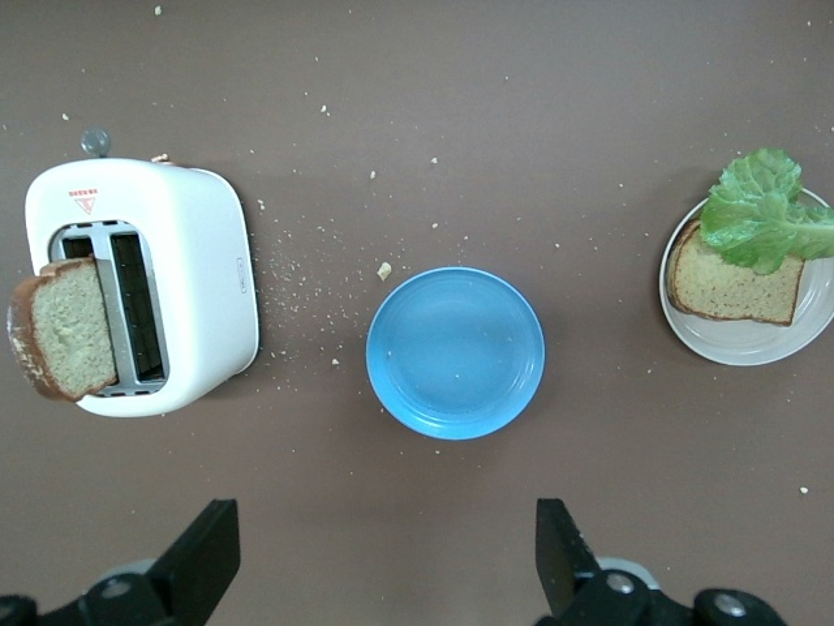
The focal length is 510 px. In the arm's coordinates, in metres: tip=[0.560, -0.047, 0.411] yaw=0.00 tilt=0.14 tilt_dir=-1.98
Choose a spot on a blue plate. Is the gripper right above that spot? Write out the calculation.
Blue plate: at (456, 339)
Going straight down, the gripper lands at: (432, 296)
Gap right in the image ≈ 0.027 m
Gap up in the image ≈ -0.051 m
Image right, in the arm's axes = (cos(yaw), sin(yaw)) = (cos(0.00), sin(0.00)) = (1.000, 0.000)
Image up, in the arm's axes = (-sin(yaw), cos(yaw)) = (0.000, 1.000)
Move = gap right × image right + gap up × image up = 0.027 × (1.000, 0.000) + (-0.051) × (0.000, 1.000) = (0.027, -0.051) m
New position = tip + move = (0.560, -0.047) + (0.027, -0.051) = (0.587, -0.098) m
Length of the move = √(0.027² + (-0.051)²) = 0.058 m
Lined up (within 0.02 m)? 0.058 ≥ 0.02, so no
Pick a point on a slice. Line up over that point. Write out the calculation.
Slice: at (59, 331)
Going straight down, the gripper lands at: (432, 296)
Gap right in the image ≈ -0.277 m
Gap up in the image ≈ 0.009 m (as if seen from straight overhead; perspective puts the point's pixel below the landing spot)
Image right, in the arm's axes = (cos(yaw), sin(yaw)) = (cos(0.00), sin(0.00)) = (1.000, 0.000)
Image up, in the arm's axes = (-sin(yaw), cos(yaw)) = (0.000, 1.000)
Move = gap right × image right + gap up × image up = -0.277 × (1.000, 0.000) + 0.009 × (0.000, 1.000) = (-0.277, 0.009) m
New position = tip + move = (0.560, -0.047) + (-0.277, 0.009) = (0.283, -0.038) m
Length of the move = √((-0.277)² + 0.009²) = 0.277 m
Lined up already (within 0.02 m)? 0.277 ≥ 0.02, so no
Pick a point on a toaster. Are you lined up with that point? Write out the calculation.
Toaster: at (160, 227)
Going straight down, the gripper lands at: (432, 296)
Gap right in the image ≈ -0.216 m
Gap up in the image ≈ 0.085 m
Image right, in the arm's axes = (cos(yaw), sin(yaw)) = (cos(0.00), sin(0.00)) = (1.000, 0.000)
Image up, in the arm's axes = (-sin(yaw), cos(yaw)) = (0.000, 1.000)
Move = gap right × image right + gap up × image up = -0.216 × (1.000, 0.000) + 0.085 × (0.000, 1.000) = (-0.216, 0.085) m
New position = tip + move = (0.560, -0.047) + (-0.216, 0.085) = (0.344, 0.038) m
Length of the move = √((-0.216)² + 0.085²) = 0.232 m
Lined up (within 0.02 m)? 0.232 ≥ 0.02, so no
